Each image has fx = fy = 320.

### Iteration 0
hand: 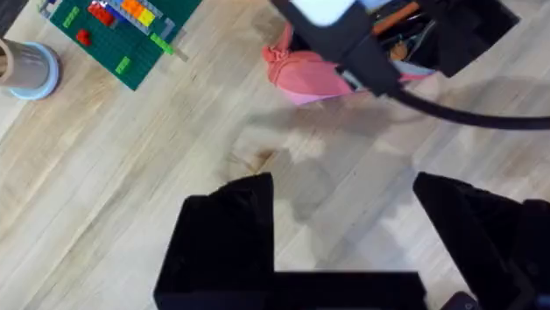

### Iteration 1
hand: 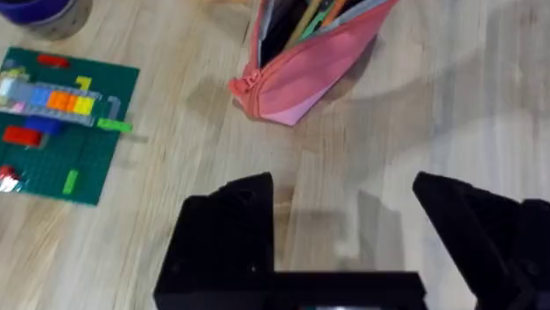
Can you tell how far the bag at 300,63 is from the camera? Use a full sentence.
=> The camera sees the bag at 300,63 at a depth of 290mm.
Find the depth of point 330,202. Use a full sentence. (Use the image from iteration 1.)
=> Point 330,202 has a depth from the camera of 333mm.
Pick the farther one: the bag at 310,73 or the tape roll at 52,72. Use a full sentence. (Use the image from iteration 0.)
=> Between the bag at 310,73 and the tape roll at 52,72, the one lying at greater depth is the tape roll.
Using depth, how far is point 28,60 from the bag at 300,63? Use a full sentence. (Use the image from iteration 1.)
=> Taking depth into account, point 28,60 and the bag at 300,63 are 321mm apart.
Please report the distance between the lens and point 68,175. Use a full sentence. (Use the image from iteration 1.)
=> The depth of point 68,175 is 326mm.
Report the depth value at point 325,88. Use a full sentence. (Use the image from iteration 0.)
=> From the lens, point 325,88 is about 369mm away.
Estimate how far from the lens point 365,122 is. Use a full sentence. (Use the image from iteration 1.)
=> Point 365,122 lies at roughly 357mm from the camera.
